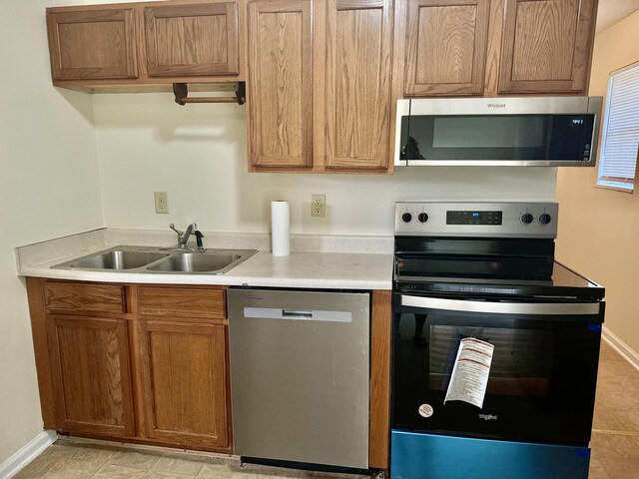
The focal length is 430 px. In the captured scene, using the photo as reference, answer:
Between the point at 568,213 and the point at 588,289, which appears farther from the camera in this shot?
the point at 568,213

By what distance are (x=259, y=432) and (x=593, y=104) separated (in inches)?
75.1

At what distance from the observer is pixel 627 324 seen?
9.99ft

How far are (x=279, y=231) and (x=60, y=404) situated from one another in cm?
132

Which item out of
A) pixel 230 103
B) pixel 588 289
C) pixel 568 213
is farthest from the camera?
pixel 568 213

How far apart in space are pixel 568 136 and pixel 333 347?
1259 mm

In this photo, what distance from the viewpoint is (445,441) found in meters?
1.70

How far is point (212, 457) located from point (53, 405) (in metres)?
0.79

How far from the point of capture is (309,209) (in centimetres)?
231

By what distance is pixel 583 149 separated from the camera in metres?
1.72

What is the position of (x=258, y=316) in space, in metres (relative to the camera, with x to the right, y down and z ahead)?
(-0.25, 0.32, 1.78)

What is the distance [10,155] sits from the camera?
1864 millimetres

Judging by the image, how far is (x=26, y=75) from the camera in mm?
1928

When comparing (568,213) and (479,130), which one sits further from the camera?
(568,213)

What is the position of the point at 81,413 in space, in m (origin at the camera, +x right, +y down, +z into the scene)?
(-1.11, 0.82, 2.02)

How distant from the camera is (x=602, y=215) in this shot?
338 cm

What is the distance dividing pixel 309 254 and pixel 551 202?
1.22 metres

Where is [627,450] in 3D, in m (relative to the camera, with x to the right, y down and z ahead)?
(1.46, 1.00, 2.04)

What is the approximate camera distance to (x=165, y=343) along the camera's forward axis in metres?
1.89

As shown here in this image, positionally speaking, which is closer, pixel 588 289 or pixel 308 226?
pixel 588 289

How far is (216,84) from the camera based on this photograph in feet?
7.10

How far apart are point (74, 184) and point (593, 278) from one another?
3.84 m

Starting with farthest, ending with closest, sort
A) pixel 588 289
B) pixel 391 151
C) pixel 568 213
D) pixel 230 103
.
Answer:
pixel 568 213, pixel 230 103, pixel 391 151, pixel 588 289
